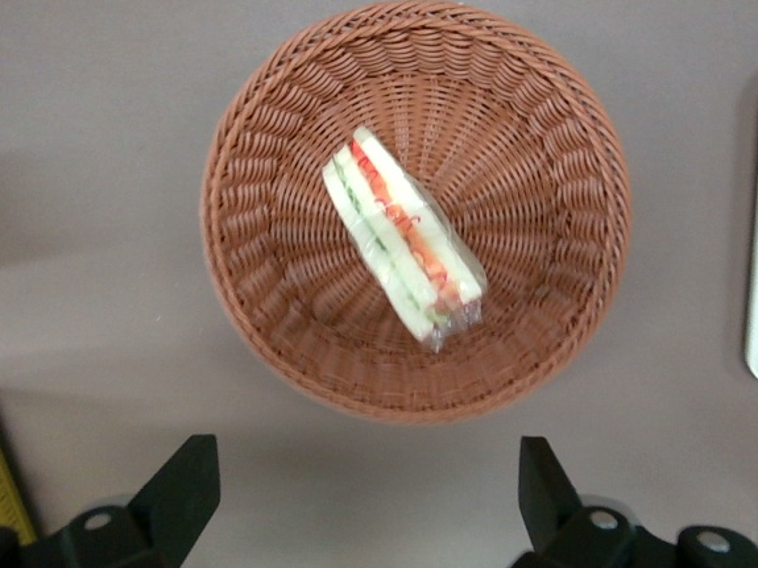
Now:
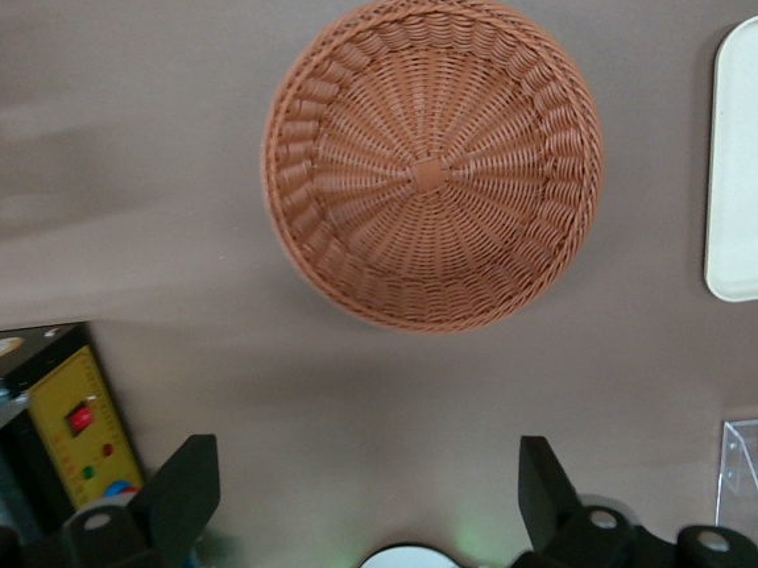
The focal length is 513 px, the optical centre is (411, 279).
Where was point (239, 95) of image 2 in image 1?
[182, 124]
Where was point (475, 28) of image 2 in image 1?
[473, 49]
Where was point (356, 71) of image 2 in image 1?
[325, 99]
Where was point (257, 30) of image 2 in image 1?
[206, 47]
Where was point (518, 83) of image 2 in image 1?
[525, 120]
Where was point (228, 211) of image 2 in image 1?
[167, 263]
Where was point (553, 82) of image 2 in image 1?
[569, 119]
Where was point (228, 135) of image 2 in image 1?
[168, 171]
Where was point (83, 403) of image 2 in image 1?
out of view
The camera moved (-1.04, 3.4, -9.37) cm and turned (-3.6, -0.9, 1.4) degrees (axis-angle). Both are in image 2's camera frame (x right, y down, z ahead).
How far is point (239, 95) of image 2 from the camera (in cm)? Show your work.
Match in image 1: (182, 124)
Lens distortion: small
Corrected for the turn = (182, 124) rotated by (3.6, 0.9, -1.4) degrees = (183, 95)
Parallax in x = 183 - 239 = -56 px
Pixels from centre = 183 - 411 = -228 px
Depth = (focal length · move right - pixels from centre · move ahead) / parallax = (513 · (-1.04) - (-228) · (-9.37)) / (-56) = (-533.52 - 2136.36) / (-56) = -2669.88 / (-56) = 47.7 cm
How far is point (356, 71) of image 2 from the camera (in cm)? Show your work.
Match in image 1: (325, 99)
Lens distortion: small
Corrected for the turn = (325, 99) rotated by (3.6, 0.9, -1.4) degrees = (326, 65)
Parallax in x = 326 - 356 = -30 px
Pixels from centre = 326 - 411 = -85 px
Depth = (focal length · move right - pixels from centre · move ahead) / parallax = (513 · (-1.04) - (-85) · (-9.37)) / (-30) = (-533.52 - 796.45) / (-30) = -1329.97 / (-30) = 44.3 cm
